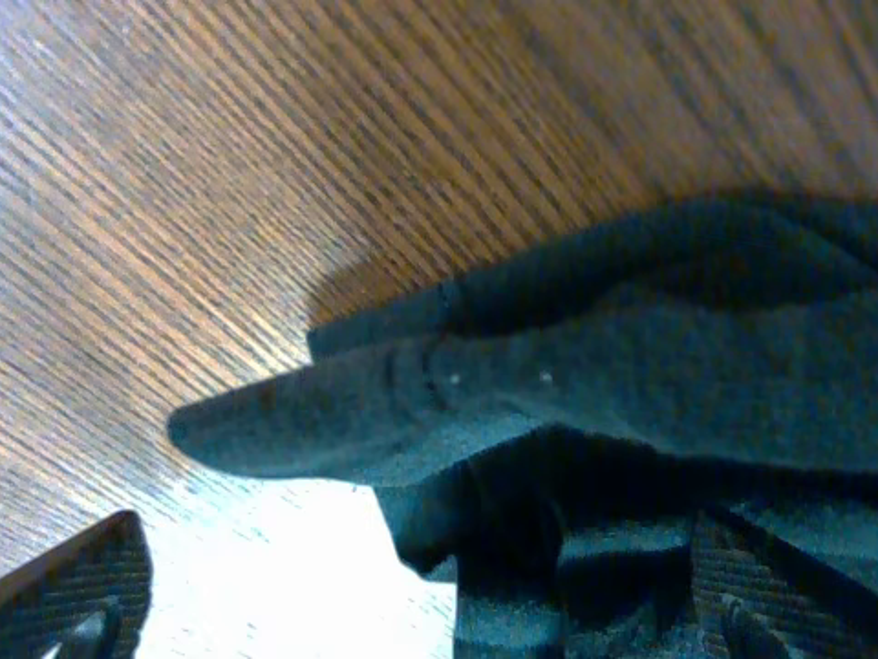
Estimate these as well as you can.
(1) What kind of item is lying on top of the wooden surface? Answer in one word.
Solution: Cloth
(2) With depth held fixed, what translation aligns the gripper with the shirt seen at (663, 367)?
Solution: 1.2 inches to the right and 1.4 inches up
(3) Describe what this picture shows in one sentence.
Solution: A dark teal piece of fabric lies folded and rumpled on a brown wood-grain surface with a bright glare, with dark ridged gripper fingers at the lower edges.
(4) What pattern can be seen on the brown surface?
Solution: Dark wood-grain stripes
